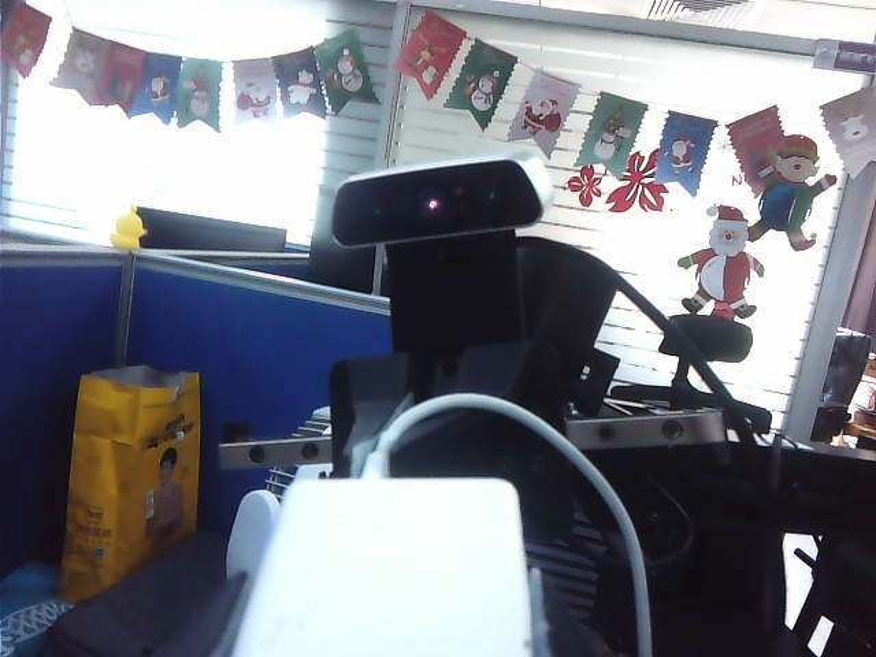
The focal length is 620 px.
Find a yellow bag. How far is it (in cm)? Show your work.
Location: (132, 503)
Edge pixels: (70, 481), (196, 492)
Apparent size = sqrt((196 - 70)**2 + (492 - 481)**2) = 126 px
Real size ~ 16.2 cm
Depth = focal length * real size / apparent size = 620 * 16.2 / 126 = 79.7 cm
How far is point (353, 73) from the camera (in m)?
1.792
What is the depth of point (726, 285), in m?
1.671
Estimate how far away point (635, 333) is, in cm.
173.4
